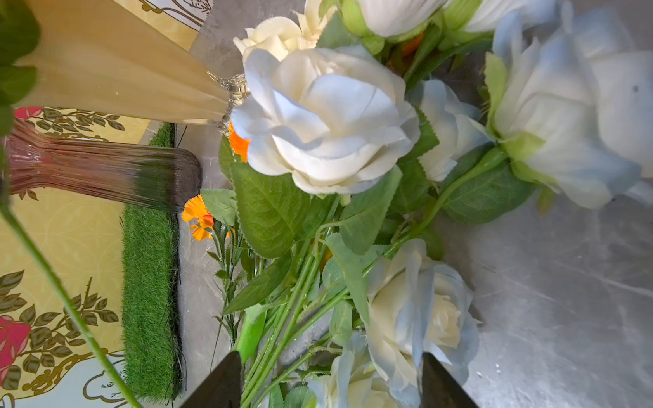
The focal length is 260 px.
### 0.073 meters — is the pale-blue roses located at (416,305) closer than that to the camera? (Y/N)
N.

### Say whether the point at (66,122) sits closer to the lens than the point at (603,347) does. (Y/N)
N.

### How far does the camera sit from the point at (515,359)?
0.149 meters.

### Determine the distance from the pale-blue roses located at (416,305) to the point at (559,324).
0.080 meters.

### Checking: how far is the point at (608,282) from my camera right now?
0.130 meters.

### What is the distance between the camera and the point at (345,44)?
0.134 meters.

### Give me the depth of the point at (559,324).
0.139 meters.

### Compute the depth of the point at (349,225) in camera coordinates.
0.139 meters.

